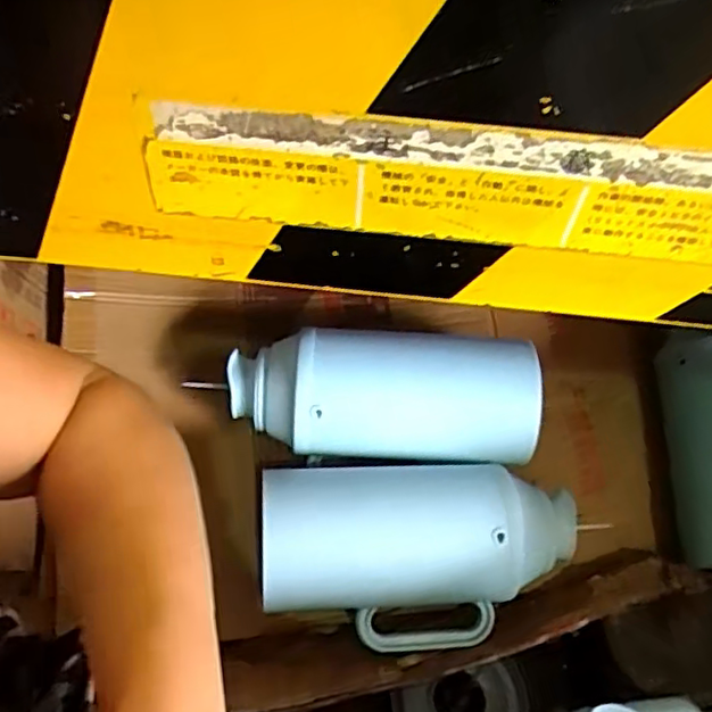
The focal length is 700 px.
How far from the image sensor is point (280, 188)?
324 millimetres

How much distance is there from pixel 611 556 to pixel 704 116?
2.278 feet

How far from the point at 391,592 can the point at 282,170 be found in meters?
0.53

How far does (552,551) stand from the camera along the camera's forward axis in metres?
0.76

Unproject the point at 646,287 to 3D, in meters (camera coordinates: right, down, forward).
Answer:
(0.149, -0.035, 0.360)

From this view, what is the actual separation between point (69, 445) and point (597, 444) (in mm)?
726

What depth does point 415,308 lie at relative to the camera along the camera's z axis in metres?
0.90

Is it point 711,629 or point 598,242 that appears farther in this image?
point 711,629

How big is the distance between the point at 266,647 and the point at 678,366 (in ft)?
1.92

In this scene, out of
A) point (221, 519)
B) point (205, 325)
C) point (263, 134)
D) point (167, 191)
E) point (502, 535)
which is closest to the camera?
point (263, 134)

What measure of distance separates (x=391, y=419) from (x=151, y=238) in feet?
1.43

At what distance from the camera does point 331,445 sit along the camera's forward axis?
2.560ft

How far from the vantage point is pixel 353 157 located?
1.006 feet

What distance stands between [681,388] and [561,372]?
0.14 meters

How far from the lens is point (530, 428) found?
2.433ft

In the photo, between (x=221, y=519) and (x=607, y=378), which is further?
(x=607, y=378)

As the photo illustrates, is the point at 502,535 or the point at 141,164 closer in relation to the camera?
the point at 141,164

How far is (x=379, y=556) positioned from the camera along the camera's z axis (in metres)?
0.73

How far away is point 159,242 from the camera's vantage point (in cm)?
36.2

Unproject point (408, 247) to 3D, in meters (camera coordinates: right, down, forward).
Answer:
(0.027, -0.054, 0.352)

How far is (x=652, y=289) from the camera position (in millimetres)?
362

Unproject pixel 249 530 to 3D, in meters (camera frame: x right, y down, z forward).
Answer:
(-0.122, 0.200, 0.806)

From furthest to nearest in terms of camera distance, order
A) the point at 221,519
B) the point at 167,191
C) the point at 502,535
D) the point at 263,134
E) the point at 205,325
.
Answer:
1. the point at 205,325
2. the point at 221,519
3. the point at 502,535
4. the point at 167,191
5. the point at 263,134
